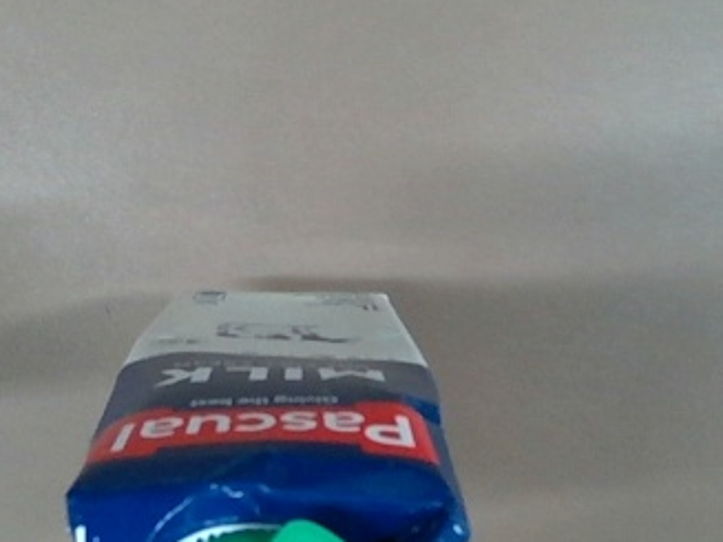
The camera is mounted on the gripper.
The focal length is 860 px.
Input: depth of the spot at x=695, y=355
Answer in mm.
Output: 381 millimeters.
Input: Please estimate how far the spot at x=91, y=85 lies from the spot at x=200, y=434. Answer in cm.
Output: 24.7 centimeters.
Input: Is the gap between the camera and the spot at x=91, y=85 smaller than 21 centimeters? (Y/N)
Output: N.
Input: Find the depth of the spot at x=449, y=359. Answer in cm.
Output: 37.1 centimeters.
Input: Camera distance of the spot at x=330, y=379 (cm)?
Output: 16.9 centimeters.
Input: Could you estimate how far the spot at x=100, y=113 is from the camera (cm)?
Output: 34.9 centimeters.
